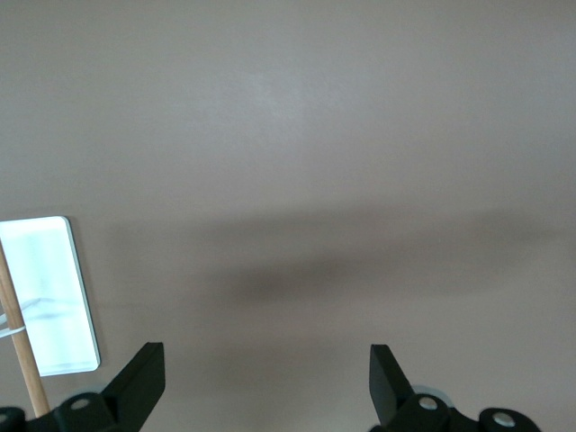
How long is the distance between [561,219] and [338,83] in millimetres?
384

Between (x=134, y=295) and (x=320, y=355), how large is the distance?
0.29 m

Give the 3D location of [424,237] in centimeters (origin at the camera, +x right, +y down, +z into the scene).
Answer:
(19.5, 2.5, 50.9)

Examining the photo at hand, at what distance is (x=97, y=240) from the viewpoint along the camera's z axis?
0.49m

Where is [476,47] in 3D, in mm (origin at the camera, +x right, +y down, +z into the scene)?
(247, -230, 460)

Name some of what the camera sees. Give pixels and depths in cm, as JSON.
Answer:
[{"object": "rack", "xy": [22, 345], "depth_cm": 40.9}]

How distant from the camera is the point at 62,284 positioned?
1.633ft

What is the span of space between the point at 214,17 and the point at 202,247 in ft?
1.00

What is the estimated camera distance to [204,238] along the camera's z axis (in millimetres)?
498

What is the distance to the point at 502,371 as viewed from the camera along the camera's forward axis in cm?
55.7

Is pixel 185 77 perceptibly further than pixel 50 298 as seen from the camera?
No

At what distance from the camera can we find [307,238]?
503mm

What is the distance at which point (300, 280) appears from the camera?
0.52 meters

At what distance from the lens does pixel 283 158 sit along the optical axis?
18.92 inches

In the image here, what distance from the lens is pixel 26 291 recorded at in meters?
0.50

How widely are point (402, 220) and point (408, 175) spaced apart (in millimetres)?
63

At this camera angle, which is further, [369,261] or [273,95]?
[369,261]

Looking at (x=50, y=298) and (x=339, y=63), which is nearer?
(x=339, y=63)
